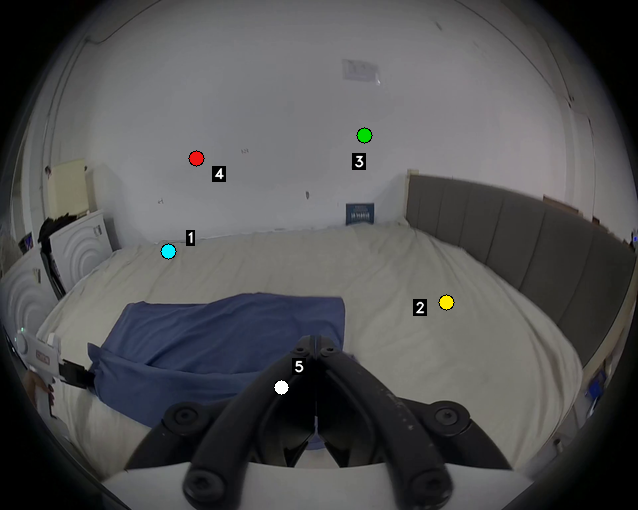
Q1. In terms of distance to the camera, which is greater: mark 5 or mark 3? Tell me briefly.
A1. Mark 3 is deeper.

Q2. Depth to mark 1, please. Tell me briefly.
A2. The depth is 0.766 metres.

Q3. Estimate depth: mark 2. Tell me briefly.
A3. It's about 0.387 metres away.

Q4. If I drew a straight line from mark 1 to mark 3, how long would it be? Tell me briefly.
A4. It's about 1.234 metres.

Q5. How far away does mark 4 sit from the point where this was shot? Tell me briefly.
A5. The camera is 0.857 metres from mark 4.

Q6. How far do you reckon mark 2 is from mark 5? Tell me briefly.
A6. Close to 0.467 metres.

